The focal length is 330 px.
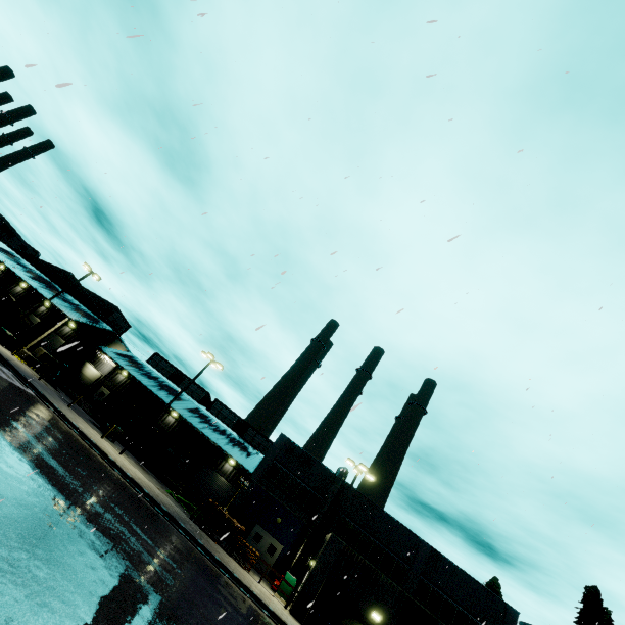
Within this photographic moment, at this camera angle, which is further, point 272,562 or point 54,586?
point 272,562

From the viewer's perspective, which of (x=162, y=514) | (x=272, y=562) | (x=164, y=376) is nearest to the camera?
(x=162, y=514)

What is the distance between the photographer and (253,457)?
123ft

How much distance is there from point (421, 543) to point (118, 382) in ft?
129

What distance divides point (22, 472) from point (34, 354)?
3003cm

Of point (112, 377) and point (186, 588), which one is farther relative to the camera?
point (112, 377)

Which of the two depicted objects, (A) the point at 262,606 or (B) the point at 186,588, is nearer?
(B) the point at 186,588

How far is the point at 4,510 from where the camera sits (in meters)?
6.76

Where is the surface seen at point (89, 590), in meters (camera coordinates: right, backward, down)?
(-4.53, -6.56, 5.64)

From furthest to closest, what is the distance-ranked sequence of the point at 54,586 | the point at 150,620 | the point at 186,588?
the point at 186,588 → the point at 150,620 → the point at 54,586

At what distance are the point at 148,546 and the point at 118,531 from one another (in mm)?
1621

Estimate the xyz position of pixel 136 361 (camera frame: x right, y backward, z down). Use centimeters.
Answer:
(-2342, -4299, 649)

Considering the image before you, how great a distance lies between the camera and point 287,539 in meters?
29.0

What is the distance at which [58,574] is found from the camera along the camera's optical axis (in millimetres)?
6255

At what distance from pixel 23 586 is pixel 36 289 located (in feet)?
132

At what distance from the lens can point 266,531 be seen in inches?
1151

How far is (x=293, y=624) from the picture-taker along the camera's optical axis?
59.5ft

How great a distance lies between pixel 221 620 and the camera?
10.9 meters

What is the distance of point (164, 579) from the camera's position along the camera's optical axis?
10260 millimetres

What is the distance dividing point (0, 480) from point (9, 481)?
370mm

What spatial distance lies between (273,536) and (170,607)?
2350cm

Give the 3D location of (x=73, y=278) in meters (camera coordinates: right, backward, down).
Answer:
(-32.55, -43.84, -4.57)

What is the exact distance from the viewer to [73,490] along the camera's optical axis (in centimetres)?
1094
